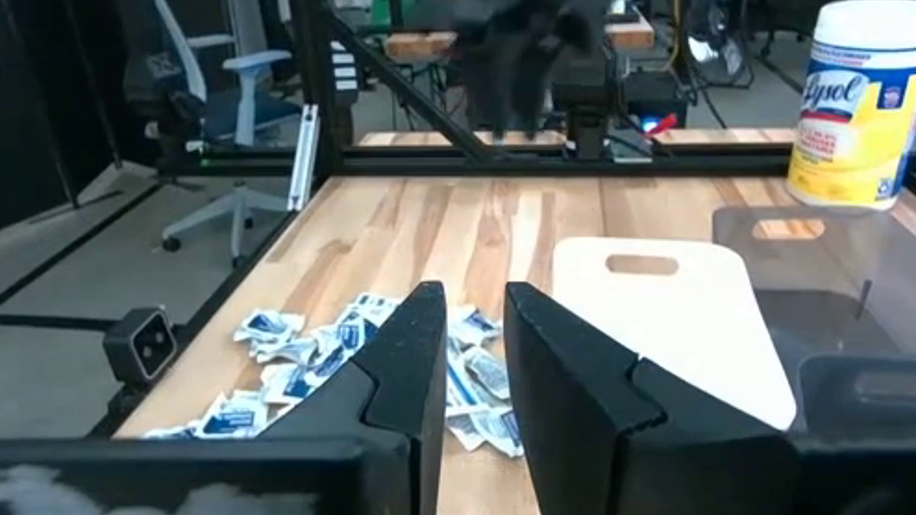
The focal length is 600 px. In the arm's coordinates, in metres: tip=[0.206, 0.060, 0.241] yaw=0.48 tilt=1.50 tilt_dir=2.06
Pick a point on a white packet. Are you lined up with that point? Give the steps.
White packet: at (480, 362)
Spot straight below the gripper: below the image
Offset right in the image ≈ -0.002 m
Offset up in the image ≈ 0.286 m
Image right, in the arm's axes = (cos(yaw), sin(yaw)) = (cos(0.48), sin(0.48)) = (0.887, 0.462)
Image up, in the arm's axes = (-sin(yaw), cos(yaw)) = (-0.462, 0.887)
Move = offset right × image right + offset up × image up = -0.002 × (0.887, 0.462) + 0.286 × (-0.462, 0.887) = (-0.134, 0.253) m
Goal = tip + move = (0.206, 0.060) + (-0.134, 0.253) = (0.072, 0.313) m
Distance to move = √((-0.134)² + 0.253²) = 0.286 m
Lined up (within 0.02 m)? 0.286 ≥ 0.02, so no
